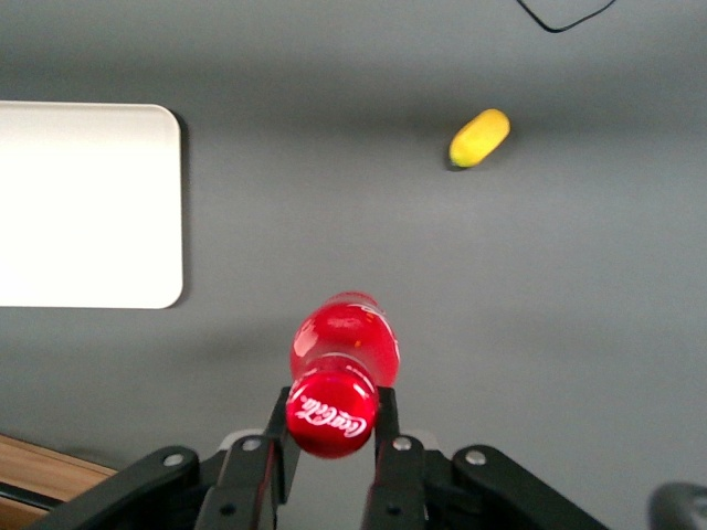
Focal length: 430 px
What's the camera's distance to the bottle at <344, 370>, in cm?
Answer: 12.6 cm
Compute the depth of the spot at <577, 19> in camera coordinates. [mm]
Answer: 556 mm
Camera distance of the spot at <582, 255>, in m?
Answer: 0.583 m
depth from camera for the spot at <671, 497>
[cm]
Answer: 61.7 cm
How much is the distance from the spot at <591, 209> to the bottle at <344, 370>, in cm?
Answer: 56.6 cm
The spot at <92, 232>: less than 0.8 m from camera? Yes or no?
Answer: Yes
